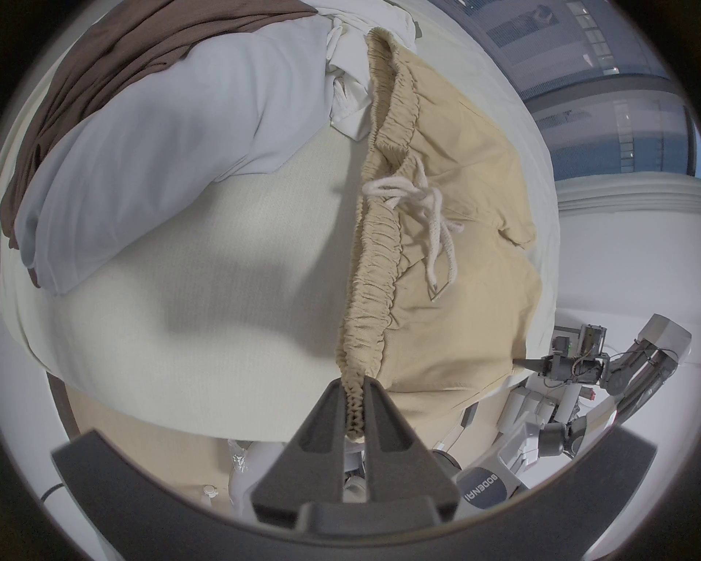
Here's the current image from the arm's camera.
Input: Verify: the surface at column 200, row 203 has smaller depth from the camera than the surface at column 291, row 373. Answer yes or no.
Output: Yes
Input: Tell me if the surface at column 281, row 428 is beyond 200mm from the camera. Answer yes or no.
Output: No
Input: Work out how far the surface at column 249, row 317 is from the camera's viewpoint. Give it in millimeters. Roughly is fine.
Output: 118mm
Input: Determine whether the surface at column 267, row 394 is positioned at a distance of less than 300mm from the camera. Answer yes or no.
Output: Yes
